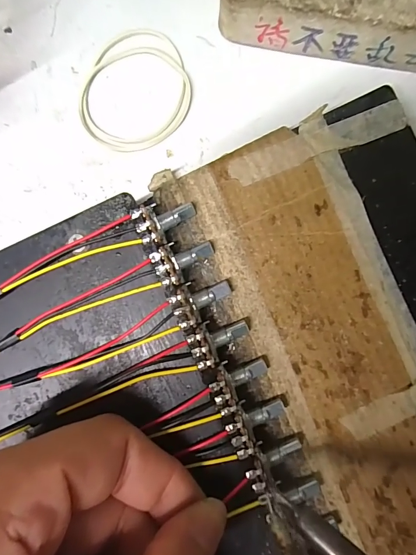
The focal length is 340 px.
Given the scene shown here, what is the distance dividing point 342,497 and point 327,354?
57mm

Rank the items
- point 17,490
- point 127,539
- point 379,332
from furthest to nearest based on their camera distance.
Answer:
1. point 379,332
2. point 127,539
3. point 17,490

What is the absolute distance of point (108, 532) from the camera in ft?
0.331

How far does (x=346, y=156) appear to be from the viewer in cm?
13.6

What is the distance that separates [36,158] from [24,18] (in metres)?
0.062

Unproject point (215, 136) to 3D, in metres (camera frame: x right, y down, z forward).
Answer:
(0.003, -0.062, 0.148)

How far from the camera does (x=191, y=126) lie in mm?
148

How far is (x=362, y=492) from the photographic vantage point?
0.440 feet

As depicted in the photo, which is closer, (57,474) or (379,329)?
(57,474)

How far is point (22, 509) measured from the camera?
0.077 metres

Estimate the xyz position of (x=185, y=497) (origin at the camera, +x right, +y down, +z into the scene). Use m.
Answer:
(-0.007, 0.071, 0.109)

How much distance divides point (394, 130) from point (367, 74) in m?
0.031

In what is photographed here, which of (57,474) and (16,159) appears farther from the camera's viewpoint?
(16,159)

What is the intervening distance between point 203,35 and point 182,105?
3.2 cm

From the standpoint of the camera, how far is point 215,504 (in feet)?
0.364

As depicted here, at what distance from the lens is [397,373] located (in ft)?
0.438

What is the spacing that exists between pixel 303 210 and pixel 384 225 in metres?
0.033

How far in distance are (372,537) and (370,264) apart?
0.107m

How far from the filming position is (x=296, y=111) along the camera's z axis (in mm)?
148

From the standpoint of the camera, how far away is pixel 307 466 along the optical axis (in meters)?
0.135

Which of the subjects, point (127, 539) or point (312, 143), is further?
point (312, 143)

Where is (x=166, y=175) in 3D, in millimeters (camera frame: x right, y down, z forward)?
(-18, -43, 143)

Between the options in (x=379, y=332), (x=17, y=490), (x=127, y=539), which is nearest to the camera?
(x=17, y=490)
